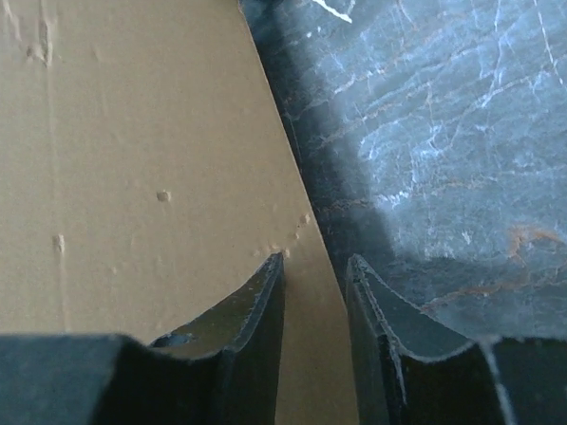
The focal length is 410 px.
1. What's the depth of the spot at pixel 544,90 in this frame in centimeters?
Roughly 13.7 cm.
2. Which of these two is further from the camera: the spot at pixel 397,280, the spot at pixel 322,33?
The spot at pixel 322,33.
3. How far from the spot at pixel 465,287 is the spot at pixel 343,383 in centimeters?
Roughly 5.8 cm.
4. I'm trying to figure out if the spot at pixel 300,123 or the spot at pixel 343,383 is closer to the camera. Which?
The spot at pixel 343,383.
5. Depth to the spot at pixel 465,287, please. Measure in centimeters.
Roughly 14.9 cm.
